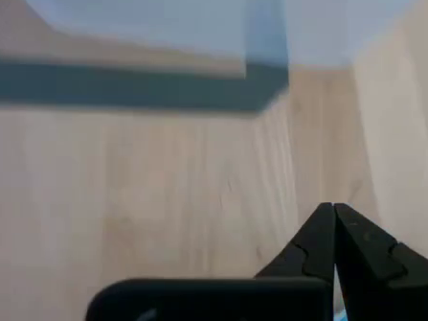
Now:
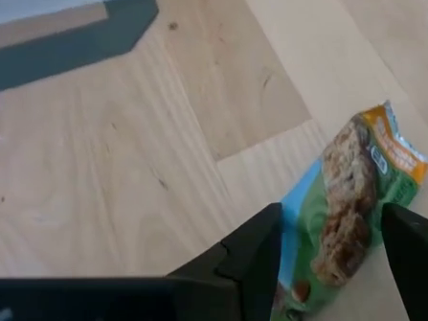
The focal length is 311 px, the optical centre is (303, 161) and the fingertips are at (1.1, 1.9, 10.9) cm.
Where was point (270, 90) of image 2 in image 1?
[357, 199]
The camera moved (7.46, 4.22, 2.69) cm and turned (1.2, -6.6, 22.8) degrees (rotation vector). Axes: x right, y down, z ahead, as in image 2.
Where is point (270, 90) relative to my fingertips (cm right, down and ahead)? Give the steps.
Same point in image 1: (357, 199)
Lens distortion: small
With the camera's turn undone = (357, 199) rotated by (-1.2, 6.6, -22.8) degrees = (406, 175)
Parallax in x = 406 − 270 = 136 px
Pixels from centre = 406 − 303 = 103 px
Depth = (focal length × move right − pixels from centre × move ahead) ÷ parallax = (311 × 7.46 − 103 × 2.69) ÷ 136 = (2320.06 − 277.07) ÷ 136 = 2042.99 ÷ 136 = 15.0 cm
Right of the camera = (x − centre x) × depth ÷ focal length = (270 − 303) × 15.0 ÷ 311 = -1.6 cm
Down from the camera = (y − centre y) × depth ÷ focal length = (90 − 161) × 15.0 ÷ 311 = -3.4 cm
Offset = (right, down, depth) − fingertips = (-1.6, -3.4, 15.0) − (1.1, 1.9, 10.9) = (-2.7, -5.3, 4.1) cm
If I closed now, would that point be between the fingertips? no
